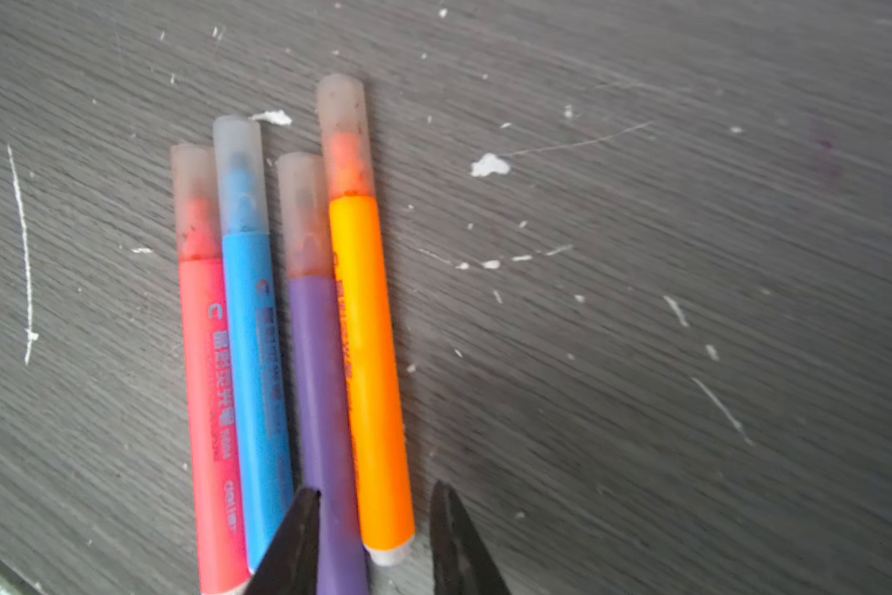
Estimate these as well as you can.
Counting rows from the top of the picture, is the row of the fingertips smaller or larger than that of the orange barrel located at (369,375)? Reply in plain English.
The row number is larger for the fingertips.

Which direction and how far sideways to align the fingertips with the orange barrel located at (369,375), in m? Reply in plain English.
It's 0.002m to the left.

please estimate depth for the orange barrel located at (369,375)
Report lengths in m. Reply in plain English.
0.131m, roughly.

